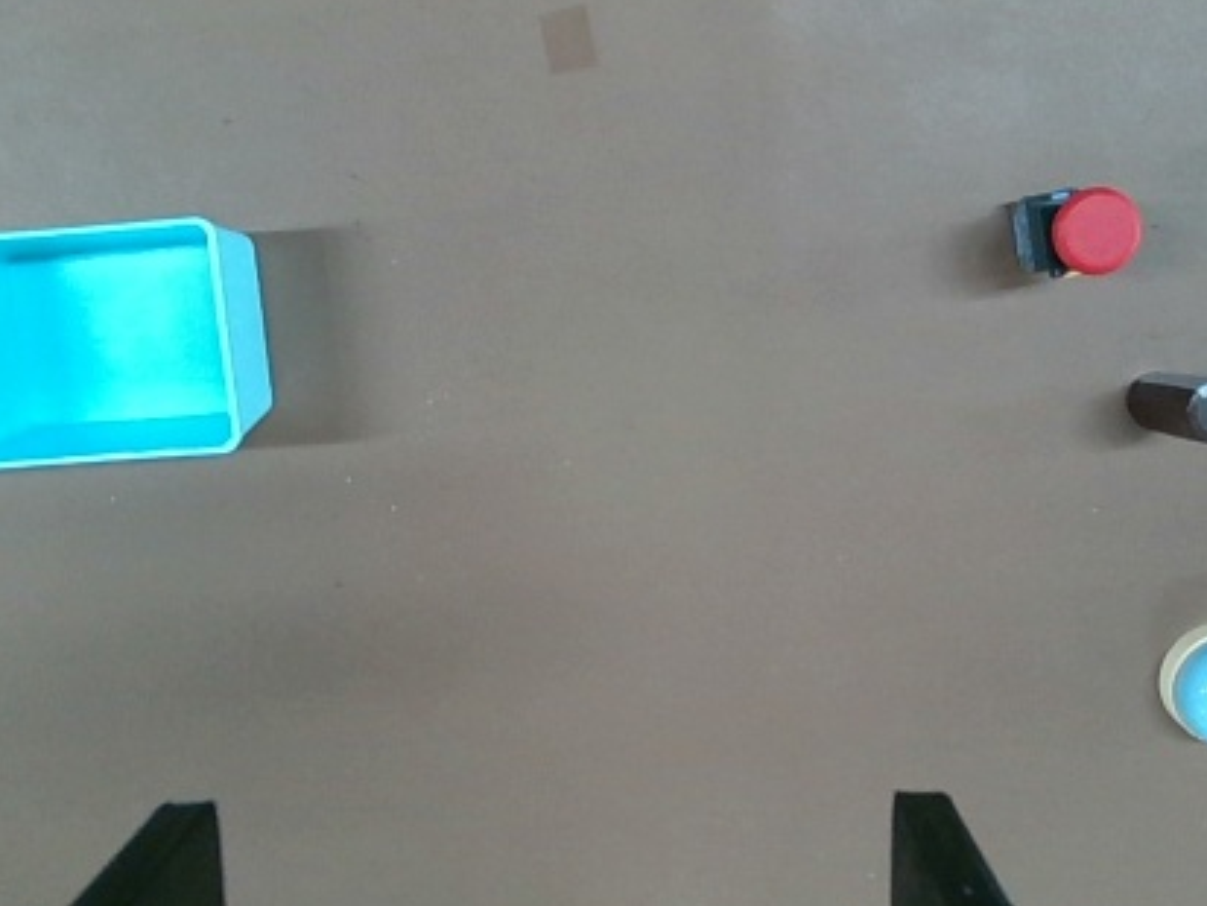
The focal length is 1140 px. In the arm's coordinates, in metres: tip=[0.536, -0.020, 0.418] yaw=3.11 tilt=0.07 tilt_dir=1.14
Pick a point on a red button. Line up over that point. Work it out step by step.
Red button: pixel (1097, 223)
Where the gripper would land: (637, 388)
Offset right in the image: about 0.207 m
Offset up in the image: about 0.081 m
Image right, in the arm's axes = (cos(yaw), sin(yaw)) = (cos(3.11), sin(3.11)) = (-1.000, 0.032)
Image up, in the arm's axes = (-sin(yaw), cos(yaw)) = (-0.032, -1.000)
Move = offset right * image right + offset up * image up = 0.207 * (-1.000, 0.032) + 0.081 * (-0.032, -1.000) = (-0.210, -0.074) m
New position = tip + move = (0.536, -0.020) + (-0.210, -0.074) = (0.326, -0.094) m
Distance to move = sqrt((-0.210)^2 + (-0.074)^2) = 0.223 m
Already lined up (within 0.02 m)? 0.223 >= 0.02, so no
